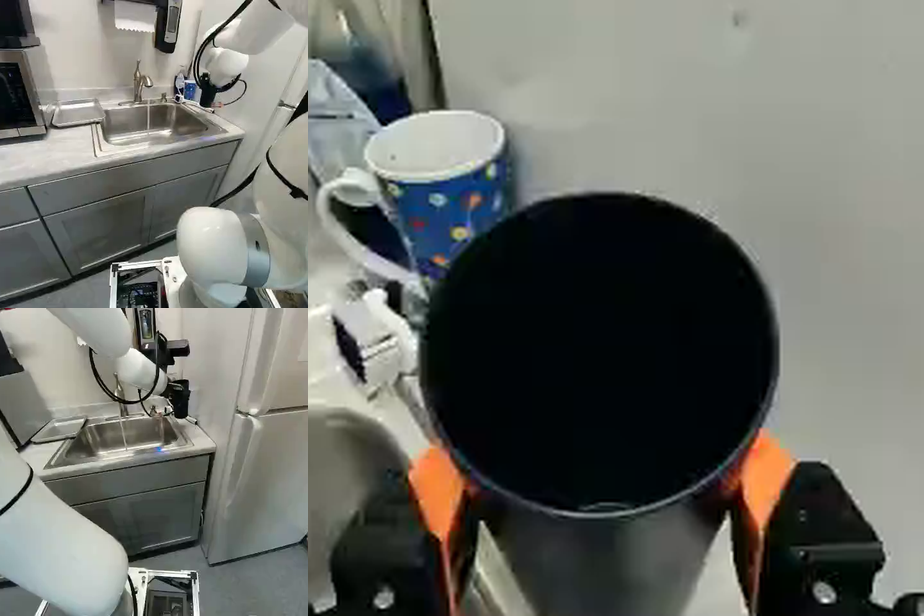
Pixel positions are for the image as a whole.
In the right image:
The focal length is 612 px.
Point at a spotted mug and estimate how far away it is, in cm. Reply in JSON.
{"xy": [438, 191], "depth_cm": 36.7}
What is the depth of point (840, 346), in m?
0.240
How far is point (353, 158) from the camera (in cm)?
42.5
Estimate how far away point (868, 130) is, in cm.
19.0
